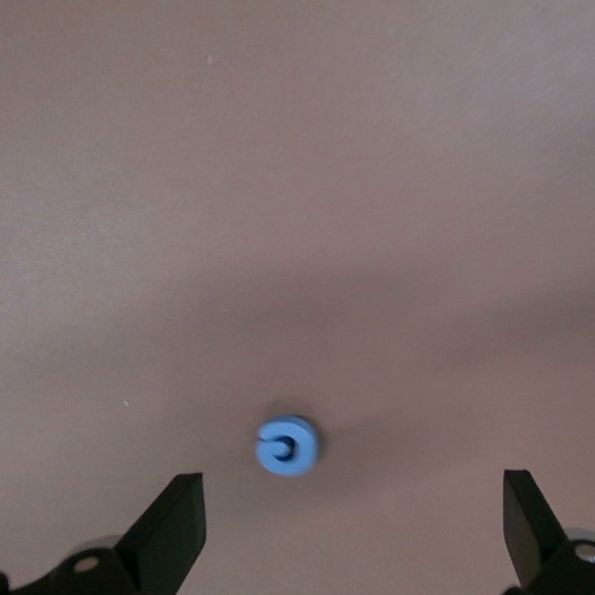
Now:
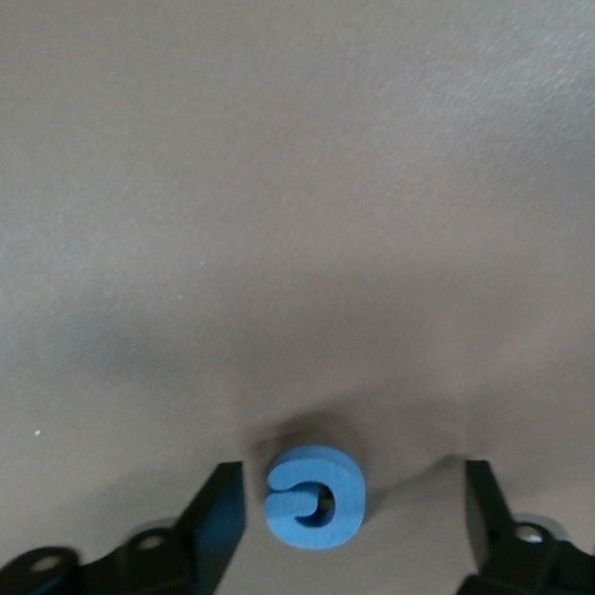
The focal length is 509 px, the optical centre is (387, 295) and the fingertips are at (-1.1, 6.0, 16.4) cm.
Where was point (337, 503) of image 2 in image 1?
[300, 449]
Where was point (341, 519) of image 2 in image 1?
[303, 458]
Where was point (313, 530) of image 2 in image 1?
[287, 464]
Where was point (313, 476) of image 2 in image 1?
[288, 433]
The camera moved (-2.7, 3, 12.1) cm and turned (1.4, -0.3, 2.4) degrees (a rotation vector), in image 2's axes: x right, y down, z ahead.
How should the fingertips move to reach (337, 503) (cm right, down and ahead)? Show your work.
In image 1: (300, 449)
Lens distortion: small
With the camera's turn undone = (300, 449) rotated by (-1.4, 0.3, -2.4) degrees = (309, 466)
Parallax in y = 466 - 503 = -37 px
Pixels from centre = 466 - 295 = 171 px
Depth = (focal length * move down - pixels from centre * move ahead) / parallax = (509 * 3 - 171 * 12.1) / (-37) = (1527 - 2069.1) / (-37) = -542.1 / (-37) = 14.7 cm
Right of the camera = (x - centre x) * depth / focal length = (337 - 387) * 14.7 / 509 = -1.4 cm
Down from the camera = (y - centre y) * depth / focal length = (503 - 295) * 14.7 / 509 = 6.0 cm
Offset = (right, down, depth) - fingertips = (-1.4, 6.0, 14.7) - (-1.1, 6.0, 16.4) = (-0.3, 0.0, -1.7) cm
Between the fingers? yes
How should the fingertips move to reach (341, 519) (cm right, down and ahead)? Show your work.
In image 1: (303, 458)
Lens distortion: small
With the camera's turn undone = (303, 458) rotated by (-1.4, 0.3, -2.4) degrees = (312, 475)
Parallax in y = 475 - 519 = -44 px
Pixels from centre = 475 - 295 = 180 px
Depth = (focal length * move down - pixels from centre * move ahead) / parallax = (509 * 3 - 180 * 12.1) / (-44) = (1527 - 2178) / (-44) = -651 / (-44) = 14.8 cm
Right of the camera = (x - centre x) * depth / focal length = (341 - 387) * 14.8 / 509 = -1.3 cm
Down from the camera = (y - centre y) * depth / focal length = (519 - 295) * 14.8 / 509 = 6.5 cm
Offset = (right, down, depth) - fingertips = (-1.3, 6.5, 14.8) - (-1.1, 6.0, 16.4) = (-0.2, 0.5, -1.6) cm
Between the fingers? yes
